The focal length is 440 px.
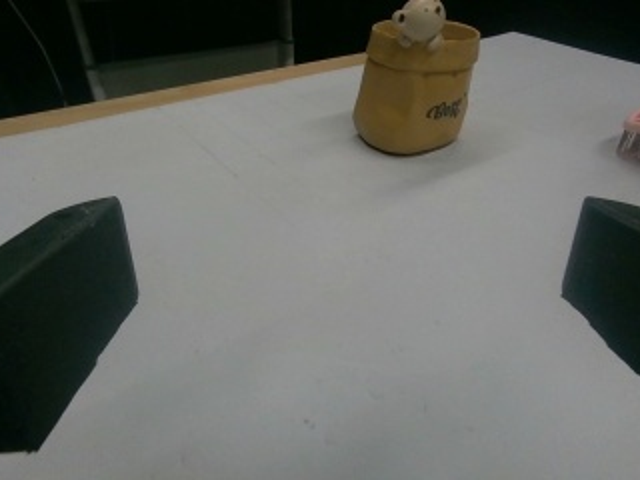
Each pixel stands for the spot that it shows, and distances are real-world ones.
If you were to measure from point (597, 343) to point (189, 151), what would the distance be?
276 millimetres

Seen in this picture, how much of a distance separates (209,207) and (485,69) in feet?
1.26

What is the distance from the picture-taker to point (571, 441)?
0.15 metres

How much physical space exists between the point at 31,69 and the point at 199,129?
1.40m

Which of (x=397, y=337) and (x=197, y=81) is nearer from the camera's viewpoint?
(x=397, y=337)

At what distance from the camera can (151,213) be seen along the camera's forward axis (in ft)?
0.83

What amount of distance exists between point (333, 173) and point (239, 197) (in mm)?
67

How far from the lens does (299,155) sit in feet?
1.04

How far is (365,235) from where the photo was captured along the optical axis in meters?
0.24

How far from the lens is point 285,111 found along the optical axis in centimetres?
38.4

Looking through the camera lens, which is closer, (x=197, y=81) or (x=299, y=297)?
(x=299, y=297)

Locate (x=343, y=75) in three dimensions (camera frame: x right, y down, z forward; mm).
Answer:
(25, -179, 470)

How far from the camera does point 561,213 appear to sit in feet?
0.85

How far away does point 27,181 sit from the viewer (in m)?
0.28

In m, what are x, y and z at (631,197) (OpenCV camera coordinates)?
(0.202, -0.028, 0.276)

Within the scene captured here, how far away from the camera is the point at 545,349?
0.585 feet

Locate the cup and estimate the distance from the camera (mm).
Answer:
(415, 91), 285 mm

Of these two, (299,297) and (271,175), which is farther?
(271,175)
